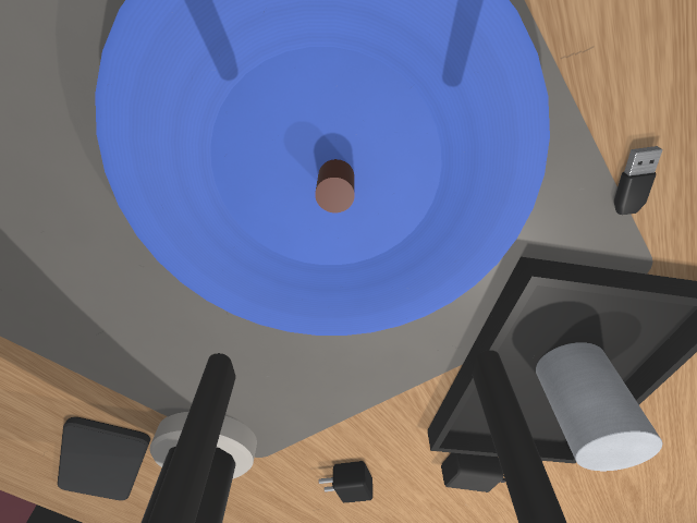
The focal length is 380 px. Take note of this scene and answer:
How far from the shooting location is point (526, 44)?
142mm

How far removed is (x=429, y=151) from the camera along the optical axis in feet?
0.604

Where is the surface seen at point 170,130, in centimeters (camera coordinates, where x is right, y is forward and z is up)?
(-8.0, 17.2, 5.9)

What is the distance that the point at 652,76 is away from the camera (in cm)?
16.8

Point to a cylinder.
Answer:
(596, 409)

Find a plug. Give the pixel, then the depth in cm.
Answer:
[636,180], 18.8 cm

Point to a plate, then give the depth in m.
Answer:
(301, 99), 0.170 m

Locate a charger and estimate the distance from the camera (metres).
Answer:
(351, 482), 0.365 metres

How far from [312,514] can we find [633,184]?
18.80 inches

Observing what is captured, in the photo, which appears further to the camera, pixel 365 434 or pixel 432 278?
pixel 365 434

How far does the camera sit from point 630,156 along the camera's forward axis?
0.610 feet

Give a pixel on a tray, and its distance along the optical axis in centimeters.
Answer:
(563, 320), 25.4 centimeters

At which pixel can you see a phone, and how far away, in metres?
[100,458], 0.365 metres

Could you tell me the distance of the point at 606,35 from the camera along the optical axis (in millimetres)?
158

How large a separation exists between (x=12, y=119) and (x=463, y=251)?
0.229 meters

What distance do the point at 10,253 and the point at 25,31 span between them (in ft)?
0.434

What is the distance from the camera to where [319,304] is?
23.3cm

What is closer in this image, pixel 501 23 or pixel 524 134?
pixel 501 23

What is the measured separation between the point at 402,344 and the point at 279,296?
0.100m

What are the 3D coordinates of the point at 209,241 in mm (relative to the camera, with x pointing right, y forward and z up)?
(-75, 208, 11)

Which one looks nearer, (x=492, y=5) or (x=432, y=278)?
(x=492, y=5)

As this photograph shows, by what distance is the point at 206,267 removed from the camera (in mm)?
214

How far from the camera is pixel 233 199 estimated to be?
0.201 metres
